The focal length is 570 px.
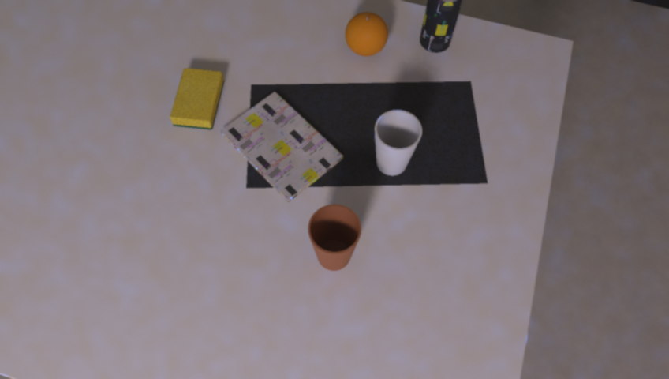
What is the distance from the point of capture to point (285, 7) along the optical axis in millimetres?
1148

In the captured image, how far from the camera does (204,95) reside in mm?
1016

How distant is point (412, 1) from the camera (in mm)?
2314

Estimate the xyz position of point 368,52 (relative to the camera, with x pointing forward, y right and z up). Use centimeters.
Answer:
(105.5, 6.3, 25.5)

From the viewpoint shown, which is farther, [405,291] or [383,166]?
[383,166]

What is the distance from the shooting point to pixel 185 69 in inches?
41.02

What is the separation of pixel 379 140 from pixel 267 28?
0.395 m

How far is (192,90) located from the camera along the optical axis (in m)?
1.021

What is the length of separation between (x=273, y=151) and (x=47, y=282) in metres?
0.416

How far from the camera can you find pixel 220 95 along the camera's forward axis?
1.045m

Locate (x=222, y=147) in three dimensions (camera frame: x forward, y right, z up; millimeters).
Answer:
(1001, -197, 75)

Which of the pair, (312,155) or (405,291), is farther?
(312,155)

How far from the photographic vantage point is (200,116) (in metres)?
0.996

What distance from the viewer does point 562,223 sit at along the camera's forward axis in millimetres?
1882

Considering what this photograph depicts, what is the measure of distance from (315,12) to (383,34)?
0.586 ft

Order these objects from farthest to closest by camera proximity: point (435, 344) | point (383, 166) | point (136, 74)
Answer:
point (136, 74) > point (383, 166) > point (435, 344)

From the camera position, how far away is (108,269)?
0.899m

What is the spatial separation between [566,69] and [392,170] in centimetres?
41.9

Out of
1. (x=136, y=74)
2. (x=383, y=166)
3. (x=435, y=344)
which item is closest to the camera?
(x=435, y=344)

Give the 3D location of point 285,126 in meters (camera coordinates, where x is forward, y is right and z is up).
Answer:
(1.008, -0.088, 0.112)

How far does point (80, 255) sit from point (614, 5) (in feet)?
7.436

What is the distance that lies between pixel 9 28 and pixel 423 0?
1.629m

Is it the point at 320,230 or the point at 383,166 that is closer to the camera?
the point at 320,230
